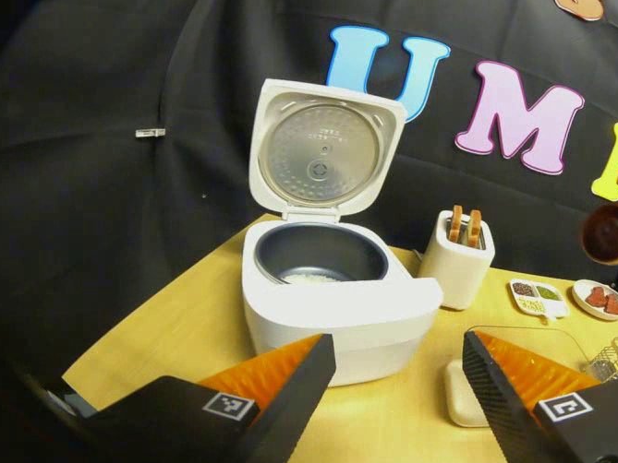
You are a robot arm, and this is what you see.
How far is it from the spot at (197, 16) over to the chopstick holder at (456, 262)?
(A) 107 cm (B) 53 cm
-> A
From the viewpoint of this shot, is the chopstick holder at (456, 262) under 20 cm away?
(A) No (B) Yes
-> A
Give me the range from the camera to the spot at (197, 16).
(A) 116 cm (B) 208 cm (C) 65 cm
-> C
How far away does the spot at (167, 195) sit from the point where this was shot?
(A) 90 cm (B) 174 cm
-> A
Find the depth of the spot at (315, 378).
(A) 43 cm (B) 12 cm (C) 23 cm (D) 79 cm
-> B
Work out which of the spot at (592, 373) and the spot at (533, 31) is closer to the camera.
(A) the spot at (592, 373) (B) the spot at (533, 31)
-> A
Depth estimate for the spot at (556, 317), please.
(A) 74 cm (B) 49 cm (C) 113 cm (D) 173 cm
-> B
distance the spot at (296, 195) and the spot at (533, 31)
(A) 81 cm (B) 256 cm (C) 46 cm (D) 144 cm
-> A
